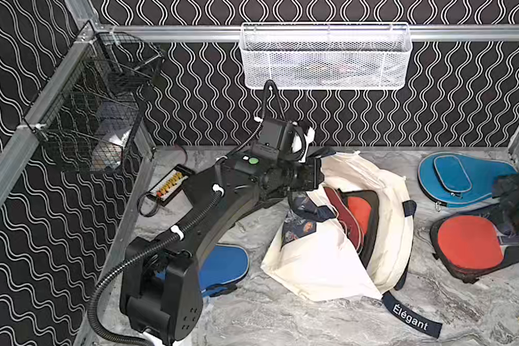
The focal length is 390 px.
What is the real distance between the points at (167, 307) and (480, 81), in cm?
99.7
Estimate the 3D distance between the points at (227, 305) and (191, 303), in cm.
42.5
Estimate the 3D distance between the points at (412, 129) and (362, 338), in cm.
66.4
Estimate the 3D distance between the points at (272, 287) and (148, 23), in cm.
72.0
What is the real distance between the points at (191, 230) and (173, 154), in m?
0.770
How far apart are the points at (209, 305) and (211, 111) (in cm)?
57.2
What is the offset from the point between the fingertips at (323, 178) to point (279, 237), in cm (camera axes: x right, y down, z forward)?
-10.6, 14.2, 7.5
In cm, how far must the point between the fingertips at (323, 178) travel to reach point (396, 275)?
26.7
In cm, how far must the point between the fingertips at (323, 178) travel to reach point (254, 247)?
28.3
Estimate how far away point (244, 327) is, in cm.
88.0
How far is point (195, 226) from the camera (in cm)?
52.5
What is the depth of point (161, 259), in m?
0.510
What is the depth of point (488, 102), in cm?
114.0
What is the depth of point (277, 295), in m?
0.926
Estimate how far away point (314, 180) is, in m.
0.766
